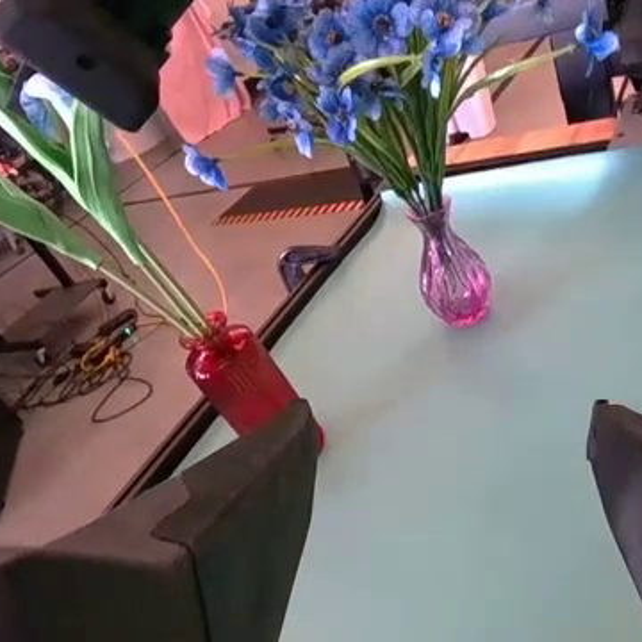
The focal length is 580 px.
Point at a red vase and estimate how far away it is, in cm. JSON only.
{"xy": [239, 377], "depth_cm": 38.8}
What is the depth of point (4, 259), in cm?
391.9
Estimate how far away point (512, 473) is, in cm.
37.1
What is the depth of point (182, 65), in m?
4.968
